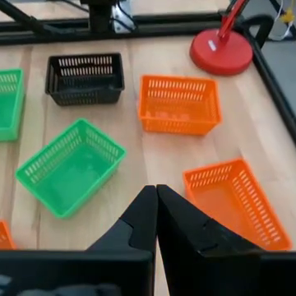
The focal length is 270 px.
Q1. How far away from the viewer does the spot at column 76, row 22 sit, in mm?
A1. Approximately 667mm.

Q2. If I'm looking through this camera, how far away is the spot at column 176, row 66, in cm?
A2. It's 63.6cm away.

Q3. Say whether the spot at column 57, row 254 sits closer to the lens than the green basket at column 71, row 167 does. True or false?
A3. true

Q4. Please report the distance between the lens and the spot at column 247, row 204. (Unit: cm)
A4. Its depth is about 45.1cm.

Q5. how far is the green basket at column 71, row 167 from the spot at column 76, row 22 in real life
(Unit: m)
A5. I get 0.406m.

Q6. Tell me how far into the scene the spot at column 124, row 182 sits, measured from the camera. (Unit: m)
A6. Somewhere near 0.469m.

